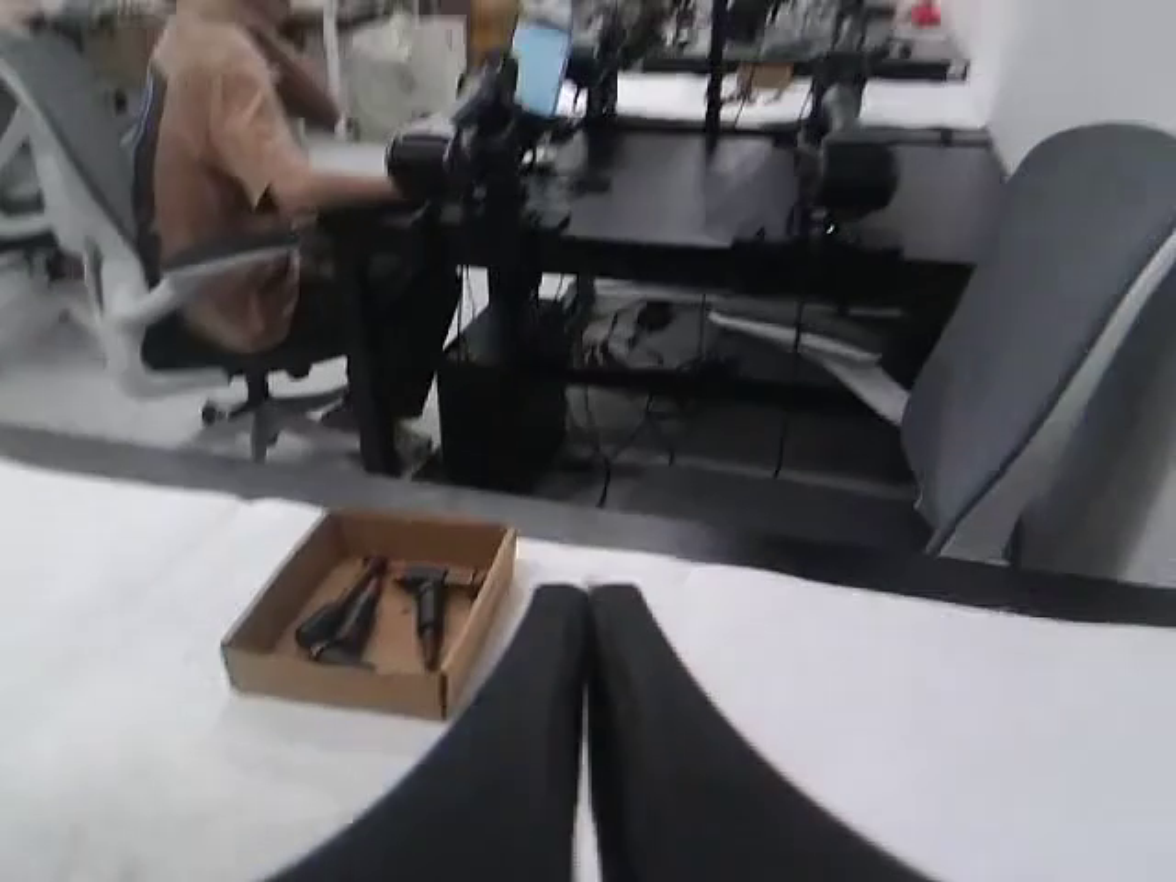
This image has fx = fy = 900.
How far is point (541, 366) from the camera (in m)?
2.175
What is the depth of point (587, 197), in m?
1.716
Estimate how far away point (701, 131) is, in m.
2.250
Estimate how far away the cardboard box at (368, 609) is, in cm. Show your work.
True size ≈ 16.1 cm
Opposite edges: (260, 595), (490, 625)
Apparent size = √((490 - 260)² + (625 - 595)²) = 232 px
Depth = focal length · true size / apparent size = 900 · 16.1 / 232 = 62.5 cm
